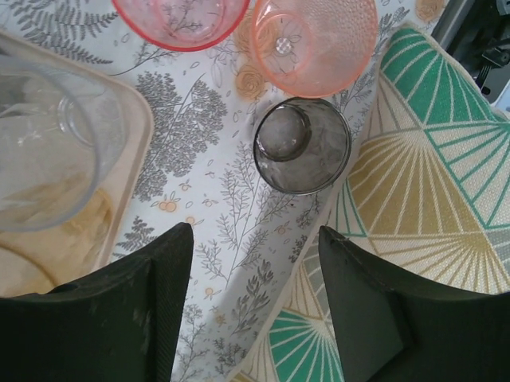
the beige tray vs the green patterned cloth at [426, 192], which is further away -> The beige tray.
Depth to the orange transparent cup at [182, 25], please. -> 25.9 cm.
